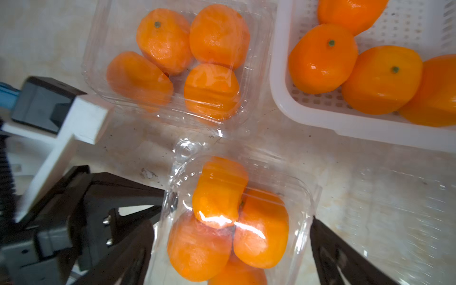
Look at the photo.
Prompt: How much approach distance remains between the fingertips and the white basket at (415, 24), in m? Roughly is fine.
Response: About 0.21 metres, forward only.

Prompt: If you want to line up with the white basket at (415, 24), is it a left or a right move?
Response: Pretty sure it's right.

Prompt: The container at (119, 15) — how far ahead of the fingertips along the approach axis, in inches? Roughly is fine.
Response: Estimated 10 inches.

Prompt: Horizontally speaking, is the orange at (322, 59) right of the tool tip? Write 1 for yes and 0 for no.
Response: 1

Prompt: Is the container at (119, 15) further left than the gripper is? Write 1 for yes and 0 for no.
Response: 1

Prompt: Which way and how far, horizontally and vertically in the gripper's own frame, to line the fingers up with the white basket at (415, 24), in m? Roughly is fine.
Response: The gripper should go 0.27 metres to the right and 0.12 metres up.

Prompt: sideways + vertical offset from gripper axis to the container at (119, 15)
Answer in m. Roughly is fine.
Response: Aligning the claw with the container at (119, 15) in gripper coordinates takes 0.19 metres to the left and 0.14 metres up.

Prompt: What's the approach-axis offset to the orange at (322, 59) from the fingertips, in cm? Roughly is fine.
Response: Estimated 14 centimetres.

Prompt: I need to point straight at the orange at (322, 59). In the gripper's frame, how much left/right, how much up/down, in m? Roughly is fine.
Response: The sideways and vertical offset from the gripper's axis to the orange at (322, 59) is 0.10 metres to the right and 0.08 metres up.

